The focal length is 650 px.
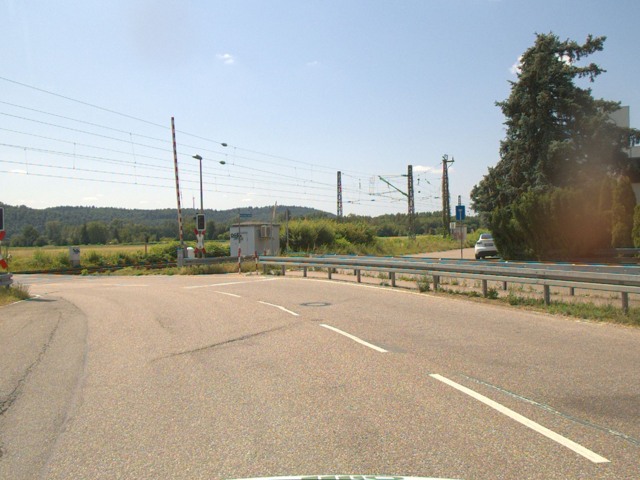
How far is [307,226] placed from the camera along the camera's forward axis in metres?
40.4

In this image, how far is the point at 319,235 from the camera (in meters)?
41.8

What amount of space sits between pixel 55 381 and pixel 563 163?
25.1m

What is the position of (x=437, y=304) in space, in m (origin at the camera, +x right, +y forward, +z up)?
(2.64, 14.59, -1.39)

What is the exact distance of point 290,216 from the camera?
1395 inches

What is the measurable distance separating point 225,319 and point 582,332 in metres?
6.48

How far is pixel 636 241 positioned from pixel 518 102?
8384 mm

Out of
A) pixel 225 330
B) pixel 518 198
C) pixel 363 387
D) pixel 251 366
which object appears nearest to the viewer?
pixel 363 387

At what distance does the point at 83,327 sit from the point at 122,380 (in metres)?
5.12

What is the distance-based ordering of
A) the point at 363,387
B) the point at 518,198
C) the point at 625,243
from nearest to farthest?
1. the point at 363,387
2. the point at 625,243
3. the point at 518,198

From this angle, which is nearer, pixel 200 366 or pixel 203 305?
pixel 200 366

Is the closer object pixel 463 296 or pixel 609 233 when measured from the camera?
pixel 463 296

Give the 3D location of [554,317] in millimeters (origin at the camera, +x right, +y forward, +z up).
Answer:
(4350, 12004, -1379)

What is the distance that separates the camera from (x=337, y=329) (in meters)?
10.8

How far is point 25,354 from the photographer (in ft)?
29.4

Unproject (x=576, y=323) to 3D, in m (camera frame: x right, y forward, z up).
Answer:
(4.47, 11.27, -1.38)

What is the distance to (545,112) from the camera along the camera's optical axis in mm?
29854

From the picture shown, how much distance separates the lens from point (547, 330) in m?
10.5

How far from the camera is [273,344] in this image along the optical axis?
947cm

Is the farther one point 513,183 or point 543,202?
point 513,183

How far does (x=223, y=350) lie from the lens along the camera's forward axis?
30.0 ft

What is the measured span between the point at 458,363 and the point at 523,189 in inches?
842

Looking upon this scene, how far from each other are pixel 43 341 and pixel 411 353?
229 inches
